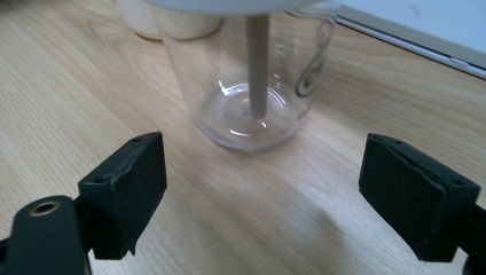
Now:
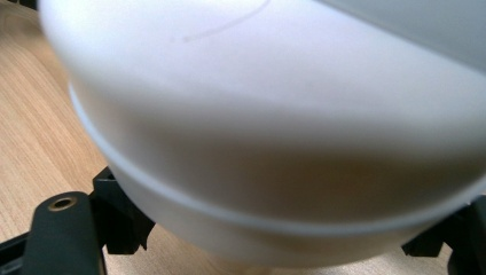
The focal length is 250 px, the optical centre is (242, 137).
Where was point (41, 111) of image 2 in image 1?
[70, 52]
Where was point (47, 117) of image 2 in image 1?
[75, 56]
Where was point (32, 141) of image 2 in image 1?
[66, 74]
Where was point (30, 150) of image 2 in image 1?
[65, 80]
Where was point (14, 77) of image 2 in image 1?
[44, 29]
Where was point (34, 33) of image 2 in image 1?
out of view
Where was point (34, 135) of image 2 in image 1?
[67, 69]
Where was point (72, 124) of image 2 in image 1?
[97, 59]
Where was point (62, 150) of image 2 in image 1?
[90, 78]
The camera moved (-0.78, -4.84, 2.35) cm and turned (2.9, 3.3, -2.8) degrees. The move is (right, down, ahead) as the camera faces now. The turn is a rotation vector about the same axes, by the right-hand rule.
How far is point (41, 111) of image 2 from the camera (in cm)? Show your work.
Same point in image 1: (70, 52)
Lens distortion: small
Corrected for the turn = (70, 52) rotated by (-2.9, -3.3, 2.8) degrees = (55, 54)
Parallax in y = 54 - 111 = -57 px
Pixels from centre = 54 - 137 = -83 px
Depth = (focal length × move down - pixels from centre × move ahead) / parallax = (250 × (-4.84) - (-83) × 2.35) / (-57) = (-1210 - (-195.05)) / (-57) = -1014.95 / (-57) = 17.8 cm
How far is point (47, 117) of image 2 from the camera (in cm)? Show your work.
Same point in image 1: (75, 56)
Lens distortion: small
Corrected for the turn = (75, 56) rotated by (-2.9, -3.3, 2.8) degrees = (60, 58)
Parallax in y = 58 - 117 = -59 px
Pixels from centre = 58 - 137 = -79 px
Depth = (focal length × move down - pixels from centre × move ahead) / parallax = (250 × (-4.84) - (-79) × 2.35) / (-59) = (-1210 - (-185.65)) / (-59) = -1024.35 / (-59) = 17.4 cm
